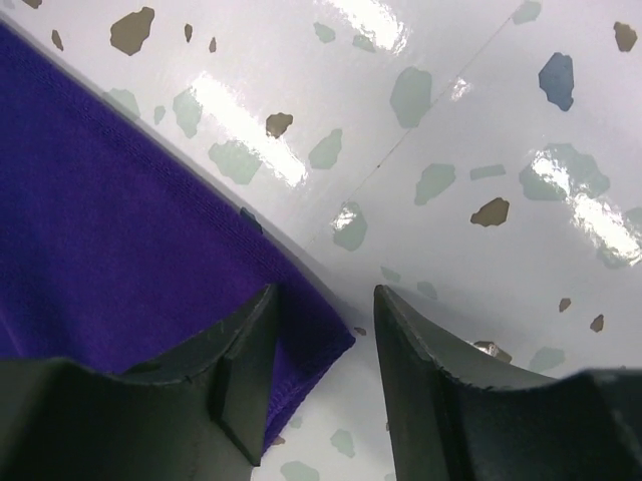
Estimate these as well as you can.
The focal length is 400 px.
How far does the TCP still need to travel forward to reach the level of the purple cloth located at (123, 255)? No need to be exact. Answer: 3 cm
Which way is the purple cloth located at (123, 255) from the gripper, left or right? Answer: left
